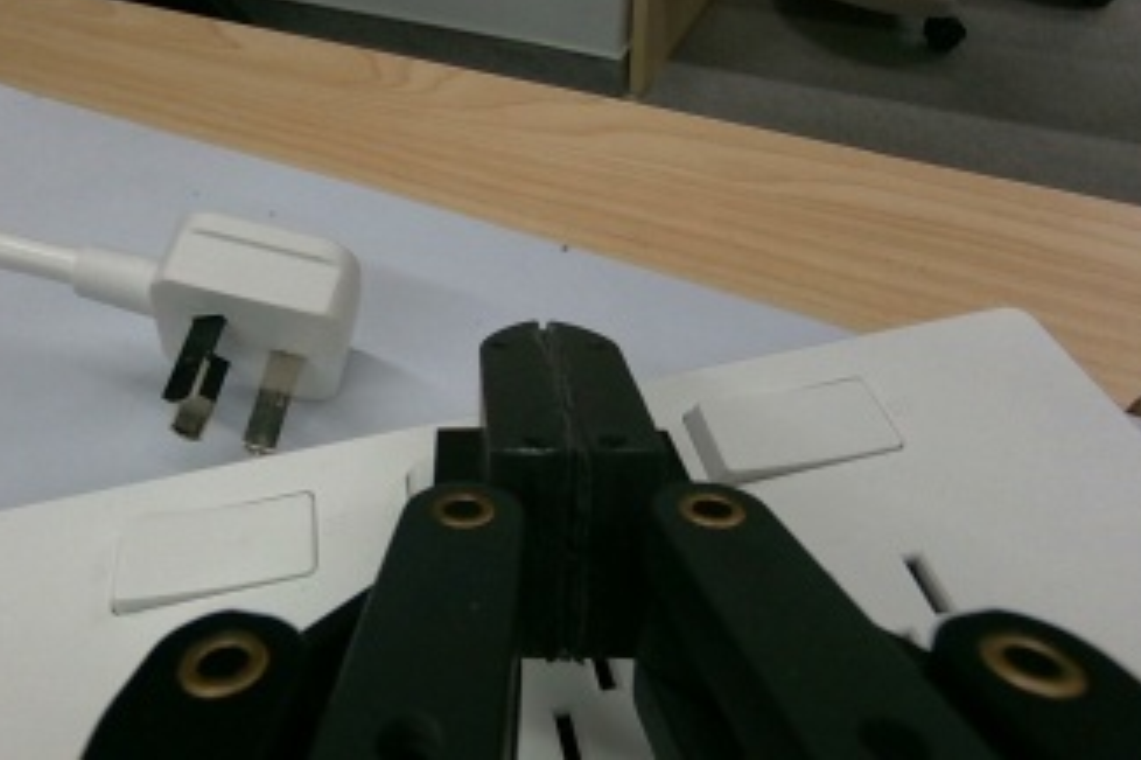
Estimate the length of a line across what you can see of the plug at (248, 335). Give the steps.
Actual size ≈ 3.6 cm
Endpoints: (151, 311), (344, 360)
Size in the image = √((344 − 151)² + (360 − 311)²) = 199 px
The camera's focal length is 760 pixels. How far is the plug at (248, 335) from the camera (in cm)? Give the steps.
Depth = focal length × actual size ÷ size in the image = 760 × 3.6 ÷ 199 = 13.7 cm
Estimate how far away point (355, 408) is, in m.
0.159
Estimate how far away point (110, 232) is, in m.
0.206
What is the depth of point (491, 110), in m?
0.267
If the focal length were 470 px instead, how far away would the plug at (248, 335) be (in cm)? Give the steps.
Depth = focal length × actual size ÷ size in the image = 470 × 3.6 ÷ 199 = 8.5 cm
